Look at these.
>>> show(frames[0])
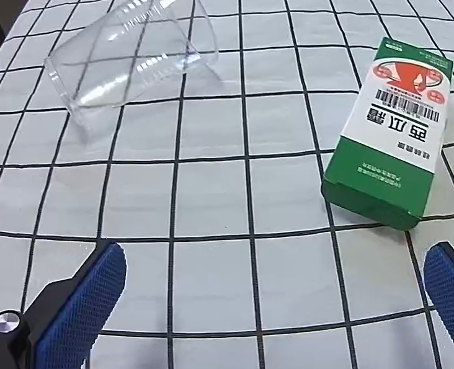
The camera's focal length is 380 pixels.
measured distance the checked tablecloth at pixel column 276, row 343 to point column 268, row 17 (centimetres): 24
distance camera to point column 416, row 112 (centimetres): 18
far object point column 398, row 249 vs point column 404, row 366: point column 398, row 249
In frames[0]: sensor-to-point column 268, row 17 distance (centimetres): 28
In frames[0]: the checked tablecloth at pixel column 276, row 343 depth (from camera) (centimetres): 15
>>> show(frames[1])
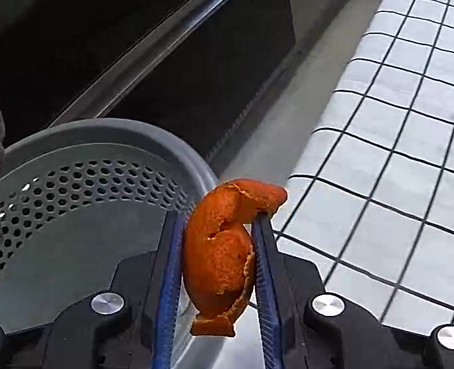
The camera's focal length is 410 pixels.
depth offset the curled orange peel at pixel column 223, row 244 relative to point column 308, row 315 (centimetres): 3
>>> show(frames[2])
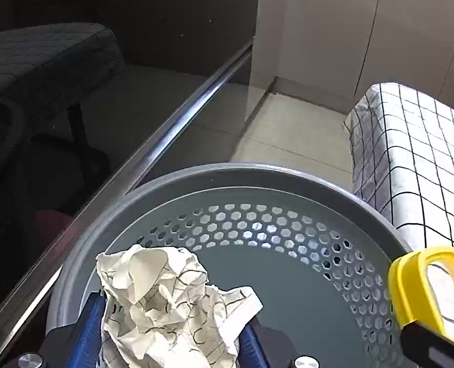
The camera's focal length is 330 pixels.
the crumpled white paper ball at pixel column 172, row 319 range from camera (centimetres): 10
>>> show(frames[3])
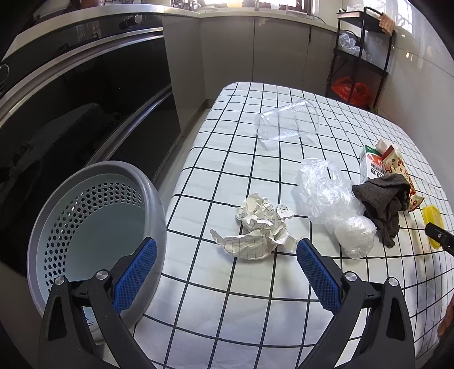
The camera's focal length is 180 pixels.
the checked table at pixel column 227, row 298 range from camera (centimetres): 13
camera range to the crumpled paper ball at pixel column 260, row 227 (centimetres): 14
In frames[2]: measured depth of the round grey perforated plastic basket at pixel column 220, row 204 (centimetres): 28
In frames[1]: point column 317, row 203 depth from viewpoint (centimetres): 26
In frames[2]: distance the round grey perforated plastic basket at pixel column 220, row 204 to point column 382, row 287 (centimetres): 16
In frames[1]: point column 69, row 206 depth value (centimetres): 38
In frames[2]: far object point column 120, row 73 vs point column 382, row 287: point column 120, row 73
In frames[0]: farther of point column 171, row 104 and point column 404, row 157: point column 171, row 104
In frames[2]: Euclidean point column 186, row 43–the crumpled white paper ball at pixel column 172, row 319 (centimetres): 42
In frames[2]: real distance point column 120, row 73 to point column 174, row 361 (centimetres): 29
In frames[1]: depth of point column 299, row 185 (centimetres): 27
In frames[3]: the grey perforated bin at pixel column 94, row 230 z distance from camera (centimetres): 28
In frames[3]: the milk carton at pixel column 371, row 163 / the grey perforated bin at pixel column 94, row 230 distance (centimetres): 52
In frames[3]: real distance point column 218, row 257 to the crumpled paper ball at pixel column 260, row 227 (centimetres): 6
